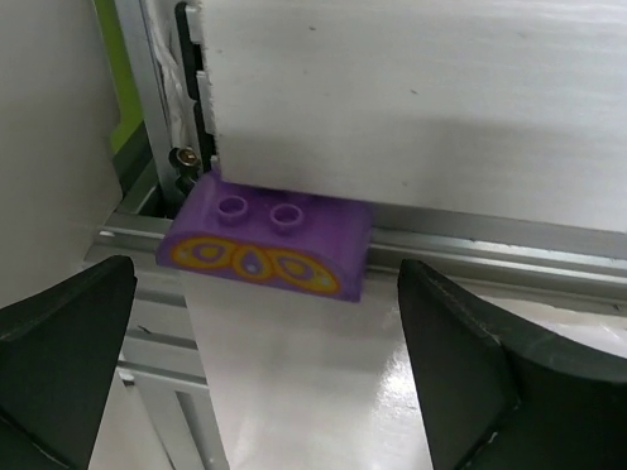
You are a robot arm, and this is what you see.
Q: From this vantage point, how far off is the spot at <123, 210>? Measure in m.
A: 0.201
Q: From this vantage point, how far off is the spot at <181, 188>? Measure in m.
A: 0.211
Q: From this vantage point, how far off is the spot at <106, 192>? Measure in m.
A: 0.193
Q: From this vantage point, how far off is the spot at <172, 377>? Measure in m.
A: 0.232
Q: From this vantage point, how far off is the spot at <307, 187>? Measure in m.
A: 0.138
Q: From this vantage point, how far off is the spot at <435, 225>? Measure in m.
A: 0.165
